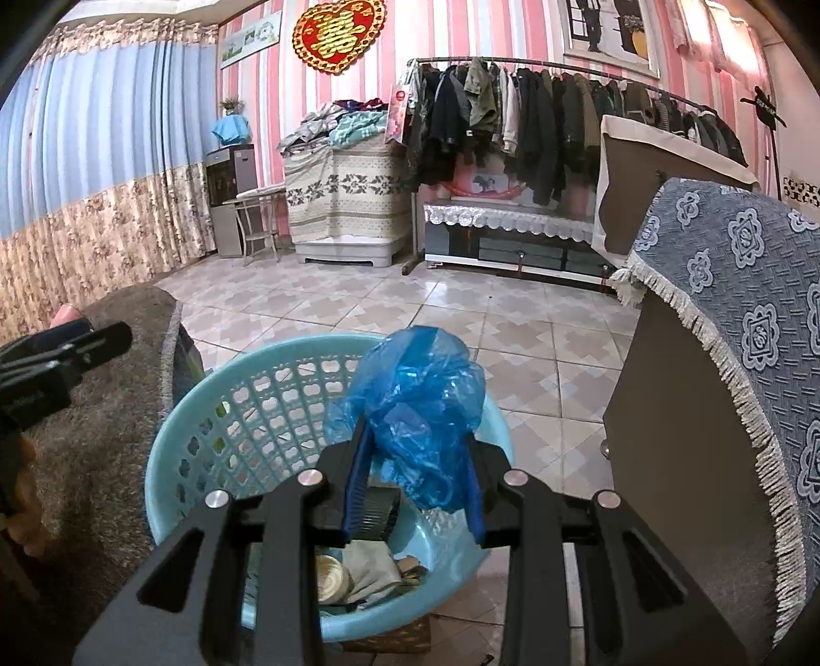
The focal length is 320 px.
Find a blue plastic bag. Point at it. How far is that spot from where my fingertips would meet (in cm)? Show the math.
Where the fingertips would meet: at (413, 423), depth ≈ 12.9 cm
Blue plastic bag: at (416, 387), depth ≈ 10.0 cm
Ahead = object depth - fingertip depth = 10.0 - 12.9 = -2.9 cm
Right of the fingertips ≈ 0.1 cm
Down from the fingertips ≈ -2.0 cm
Straight-line distance = √(ahead² + right² + down²) = √((-2.9)² + 0.1² + (-2.0)²) = 3.5 cm
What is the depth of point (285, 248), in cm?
241.4
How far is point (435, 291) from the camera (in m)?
1.62
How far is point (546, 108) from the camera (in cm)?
116.2
